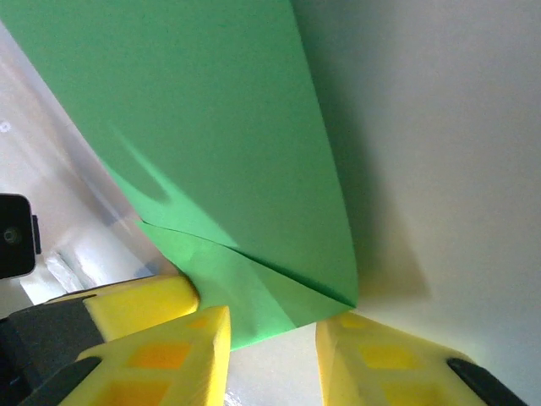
What distance separates the paper seen at (210, 127) from the camera in mm?
Answer:
88 mm.
What is the range offset of the surface at (169, 271) behind the surface at (414, 224) in mm?
Answer:
105 mm.
Compared with the surface at (200, 289), is the surface at (84, 73) farther from the camera? Return a boolean.
Answer:
False
Quick check: how far is the paper seen at (210, 127) from the surface at (165, 205) in mm?
Answer:
52 mm.
is the camera less than 200 mm away from the surface at (165, 205)
Return a boolean.
Answer:
True
